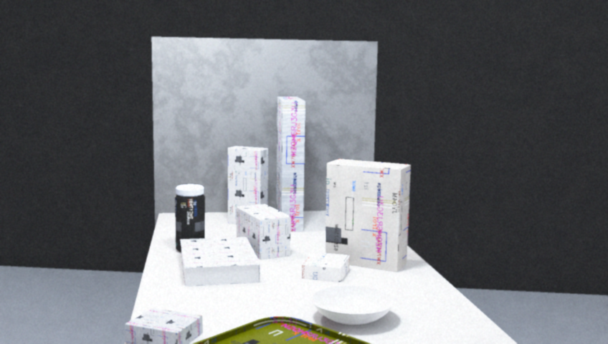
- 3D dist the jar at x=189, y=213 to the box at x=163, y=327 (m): 0.47
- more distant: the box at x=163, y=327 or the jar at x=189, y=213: jar
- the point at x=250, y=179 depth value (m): 1.66
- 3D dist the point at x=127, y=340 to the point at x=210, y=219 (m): 0.78
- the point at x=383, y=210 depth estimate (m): 1.32
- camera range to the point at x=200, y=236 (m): 1.44
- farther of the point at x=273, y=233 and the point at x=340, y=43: point at x=340, y=43
